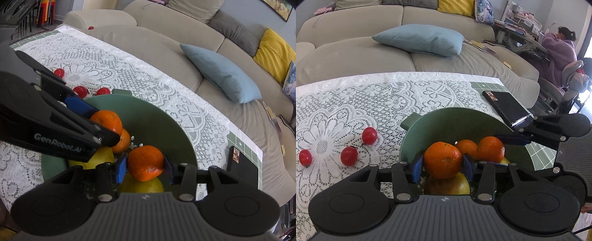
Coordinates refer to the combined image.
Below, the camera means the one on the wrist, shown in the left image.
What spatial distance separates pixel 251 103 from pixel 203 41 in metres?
0.638

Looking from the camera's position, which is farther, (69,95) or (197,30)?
(197,30)

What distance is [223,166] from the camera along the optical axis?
11.87 inches

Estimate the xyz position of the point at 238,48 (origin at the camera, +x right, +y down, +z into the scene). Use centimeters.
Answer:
(76.2, -62.9, 83.3)

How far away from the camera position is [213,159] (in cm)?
30.5

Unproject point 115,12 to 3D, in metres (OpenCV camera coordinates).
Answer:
(-0.263, -0.948, 0.868)

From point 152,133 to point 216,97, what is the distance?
44.5cm

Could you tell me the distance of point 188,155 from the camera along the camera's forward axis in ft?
0.628

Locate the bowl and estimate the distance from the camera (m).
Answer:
(152,111), 0.220 m

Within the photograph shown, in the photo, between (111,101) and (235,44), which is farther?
(235,44)

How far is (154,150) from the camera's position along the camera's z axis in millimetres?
136

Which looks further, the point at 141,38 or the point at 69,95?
the point at 141,38

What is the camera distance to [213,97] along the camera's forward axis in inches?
20.86

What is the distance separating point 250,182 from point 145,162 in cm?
35.0

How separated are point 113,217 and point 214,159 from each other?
32.2 cm

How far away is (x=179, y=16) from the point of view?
908 mm

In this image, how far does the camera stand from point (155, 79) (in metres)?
0.441

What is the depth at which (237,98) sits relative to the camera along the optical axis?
48.5 cm
